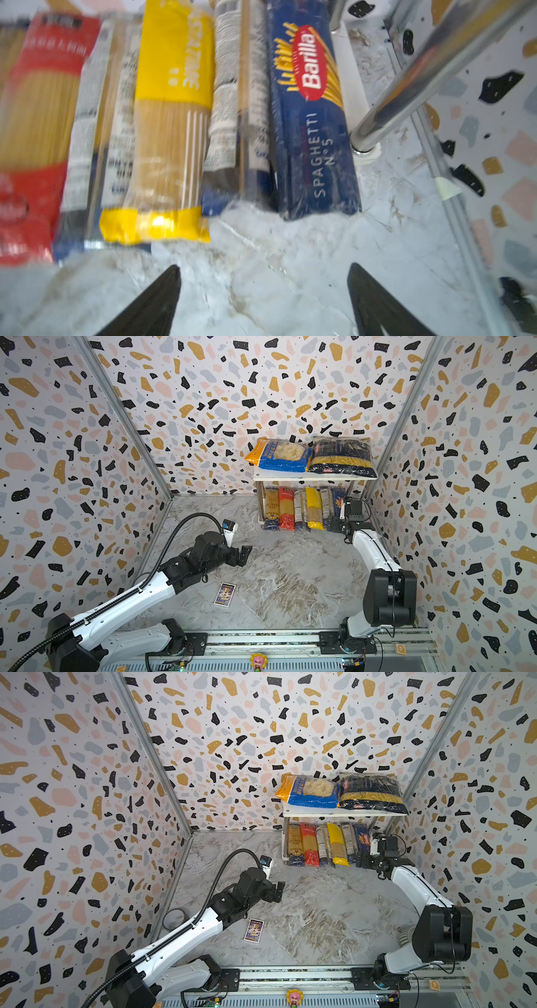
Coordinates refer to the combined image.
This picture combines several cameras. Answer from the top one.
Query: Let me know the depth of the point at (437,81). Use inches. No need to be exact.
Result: 4 in.
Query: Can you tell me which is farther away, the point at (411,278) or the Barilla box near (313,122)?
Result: The point at (411,278).
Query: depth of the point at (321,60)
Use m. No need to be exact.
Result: 0.18 m.
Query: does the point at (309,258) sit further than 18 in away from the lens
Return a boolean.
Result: False
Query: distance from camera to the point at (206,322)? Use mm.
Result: 220 mm.
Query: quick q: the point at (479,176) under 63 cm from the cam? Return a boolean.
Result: True
